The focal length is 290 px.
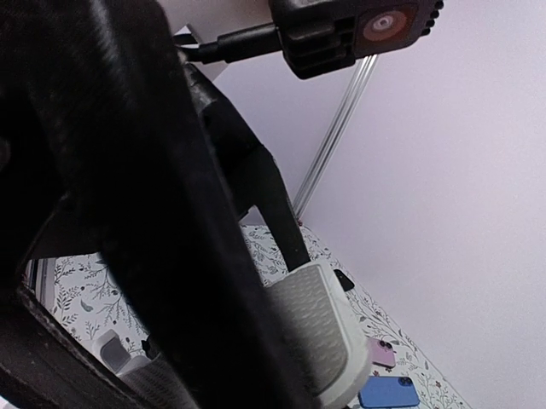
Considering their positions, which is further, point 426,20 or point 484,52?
point 484,52

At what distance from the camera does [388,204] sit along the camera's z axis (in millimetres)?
701

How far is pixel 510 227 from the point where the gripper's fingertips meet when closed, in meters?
0.60

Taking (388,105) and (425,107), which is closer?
(425,107)

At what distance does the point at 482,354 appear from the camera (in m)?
0.45

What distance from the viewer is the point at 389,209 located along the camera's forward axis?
2.288 ft

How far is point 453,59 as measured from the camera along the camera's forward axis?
55.7 cm

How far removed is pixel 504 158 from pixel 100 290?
809mm

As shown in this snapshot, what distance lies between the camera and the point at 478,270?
19.72 inches

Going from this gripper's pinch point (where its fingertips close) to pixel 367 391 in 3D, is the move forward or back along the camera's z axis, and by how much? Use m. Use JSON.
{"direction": "forward", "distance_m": 0.332}

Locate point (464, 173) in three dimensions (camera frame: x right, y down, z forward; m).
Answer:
(0.420, -0.065, 0.545)

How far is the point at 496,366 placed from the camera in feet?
1.39

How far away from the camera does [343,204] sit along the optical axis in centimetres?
81.7

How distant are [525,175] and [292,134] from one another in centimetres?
59.2

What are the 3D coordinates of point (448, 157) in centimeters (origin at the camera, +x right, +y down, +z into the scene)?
(39.9, -10.4, 57.9)

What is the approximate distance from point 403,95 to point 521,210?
0.41m

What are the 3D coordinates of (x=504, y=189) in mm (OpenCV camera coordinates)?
(476, -27, 469)

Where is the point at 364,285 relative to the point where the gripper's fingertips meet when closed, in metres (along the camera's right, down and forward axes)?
(0.242, 0.169, 0.642)

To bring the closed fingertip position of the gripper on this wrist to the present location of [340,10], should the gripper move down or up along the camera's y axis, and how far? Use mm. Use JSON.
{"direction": "up", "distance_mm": 105}

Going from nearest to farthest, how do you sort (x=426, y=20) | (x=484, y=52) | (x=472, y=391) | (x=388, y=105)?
(x=426, y=20) < (x=472, y=391) < (x=484, y=52) < (x=388, y=105)

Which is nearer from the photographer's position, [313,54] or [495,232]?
[313,54]

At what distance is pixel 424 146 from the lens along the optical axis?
0.63 metres

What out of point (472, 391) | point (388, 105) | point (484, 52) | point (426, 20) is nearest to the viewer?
point (426, 20)

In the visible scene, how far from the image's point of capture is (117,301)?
16.17 inches

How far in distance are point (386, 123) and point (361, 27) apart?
71.7 centimetres

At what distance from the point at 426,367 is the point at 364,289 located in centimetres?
27.2

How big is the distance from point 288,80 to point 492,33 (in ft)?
1.75
